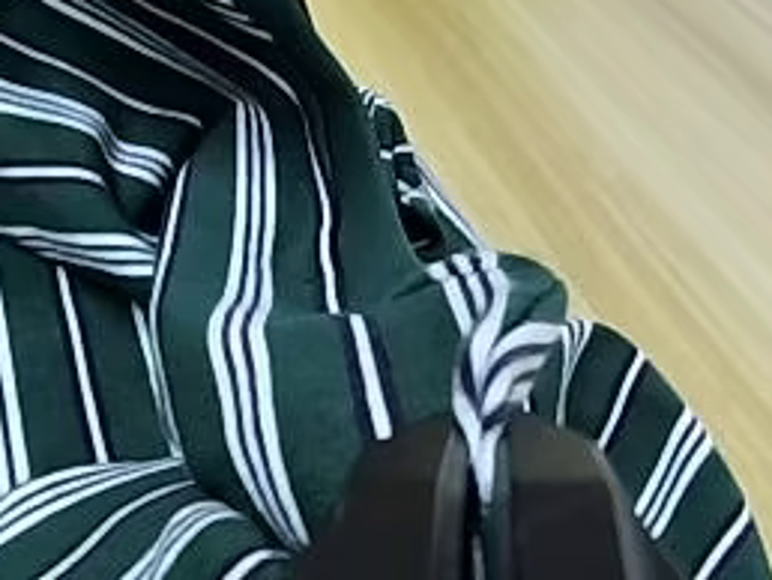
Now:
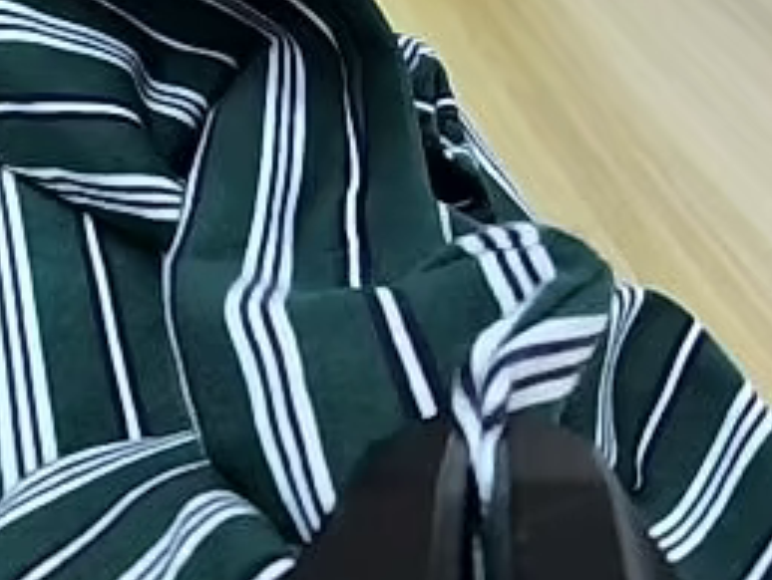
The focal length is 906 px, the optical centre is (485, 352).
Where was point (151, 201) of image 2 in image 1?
[117, 258]
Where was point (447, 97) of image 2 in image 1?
[403, 144]
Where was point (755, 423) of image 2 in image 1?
[694, 446]
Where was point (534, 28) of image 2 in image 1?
[493, 69]
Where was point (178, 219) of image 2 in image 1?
[149, 268]
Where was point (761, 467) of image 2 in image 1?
[700, 487]
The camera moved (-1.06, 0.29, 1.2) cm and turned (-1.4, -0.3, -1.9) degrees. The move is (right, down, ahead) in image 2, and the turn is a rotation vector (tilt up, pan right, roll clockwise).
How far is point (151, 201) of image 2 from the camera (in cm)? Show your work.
In image 1: (117, 258)
Lens distortion: small
With the camera's turn undone = (117, 258) rotated by (1.4, 0.3, 1.9) degrees = (125, 224)
Shift in x = 125 − 151 = -26 px
Pixels from centre = 125 − 485 = -360 px
Depth = (focal length × move right − pixels from centre × move ahead) ÷ shift = (906 × (-1.06) − (-360) × 1.2) ÷ (-26) = (-960.36 − (-432)) ÷ (-26) = -528.36 ÷ (-26) = 20.3 cm
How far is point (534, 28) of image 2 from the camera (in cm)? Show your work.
In image 1: (493, 69)
Lens distortion: small
With the camera's turn undone = (493, 69) rotated by (1.4, 0.3, 1.9) degrees = (508, 45)
Shift in x = 508 − 534 = -26 px
Pixels from centre = 508 − 485 = 23 px
Depth = (focal length × move right − pixels from centre × move ahead) ÷ shift = (906 × (-1.06) − 23 × 1.2) ÷ (-26) = (-960.36 − 27.6) ÷ (-26) = -987.96 ÷ (-26) = 38.0 cm
